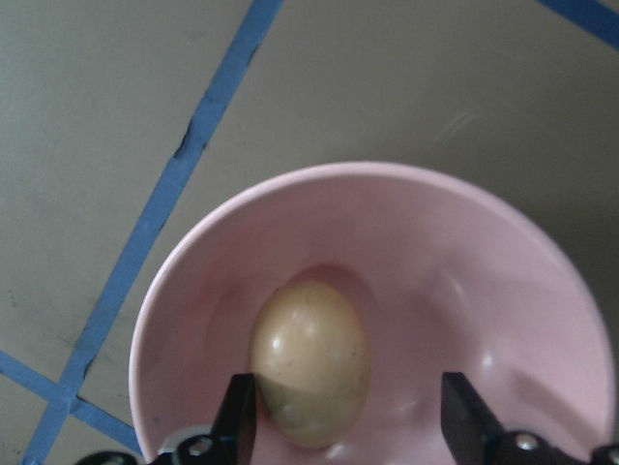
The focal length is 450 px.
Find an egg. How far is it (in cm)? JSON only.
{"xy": [308, 348], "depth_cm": 14.5}
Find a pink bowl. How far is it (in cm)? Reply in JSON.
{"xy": [456, 285], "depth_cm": 15.8}
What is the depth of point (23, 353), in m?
0.197
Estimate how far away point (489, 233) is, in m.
0.123
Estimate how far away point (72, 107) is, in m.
0.177
